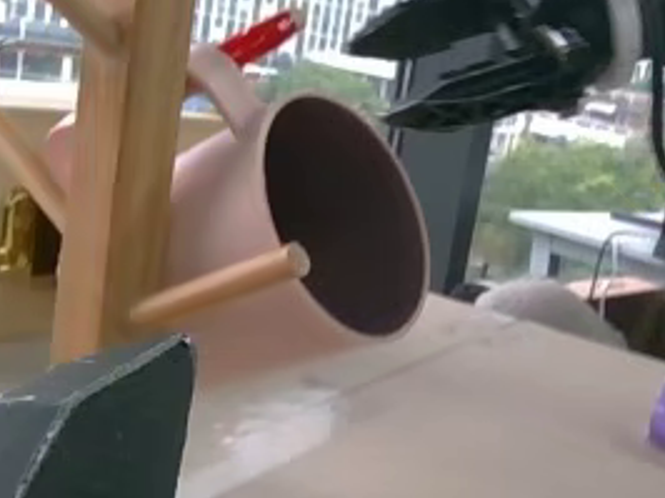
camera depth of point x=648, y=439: 22.5 in
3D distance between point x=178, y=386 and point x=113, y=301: 6.7 in
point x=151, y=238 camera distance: 10.4 in
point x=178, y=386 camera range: 3.9 in
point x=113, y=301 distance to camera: 10.4 in
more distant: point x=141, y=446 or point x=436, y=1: Point x=436, y=1
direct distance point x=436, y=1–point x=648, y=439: 11.6 in
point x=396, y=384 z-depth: 23.4 in
